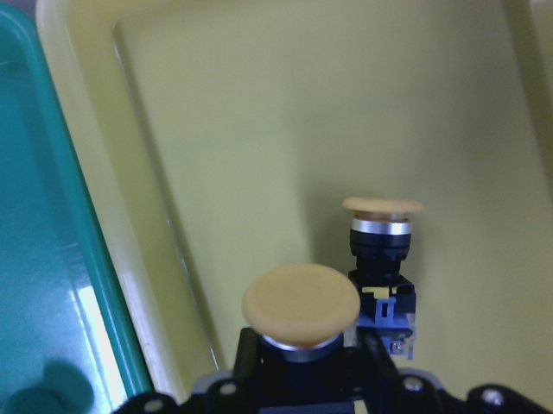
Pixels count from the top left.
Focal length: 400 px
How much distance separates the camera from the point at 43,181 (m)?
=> roughly 0.213 metres
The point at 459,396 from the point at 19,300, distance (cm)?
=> roughly 21.8 centimetres
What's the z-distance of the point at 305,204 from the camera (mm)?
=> roughly 218 millimetres
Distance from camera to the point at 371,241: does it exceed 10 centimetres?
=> yes
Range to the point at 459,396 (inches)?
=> roughly 4.9 inches
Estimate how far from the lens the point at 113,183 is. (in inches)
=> roughly 7.4 inches
